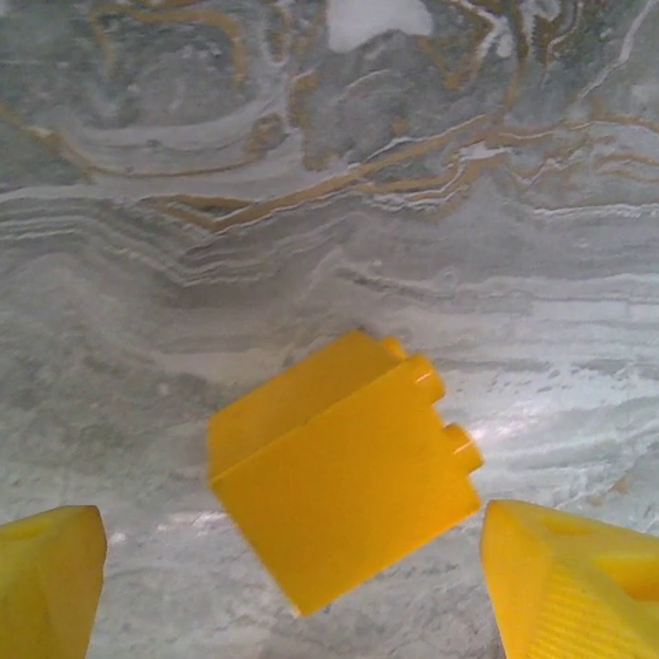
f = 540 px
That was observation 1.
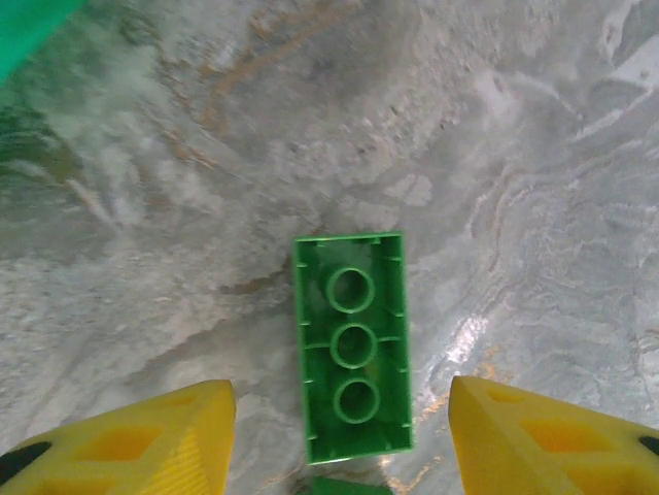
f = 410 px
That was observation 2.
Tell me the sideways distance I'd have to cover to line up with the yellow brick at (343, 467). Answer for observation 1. 0.009 m to the right to line up with the yellow brick at (343, 467).
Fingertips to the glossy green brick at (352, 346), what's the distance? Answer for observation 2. 0.031 m away.
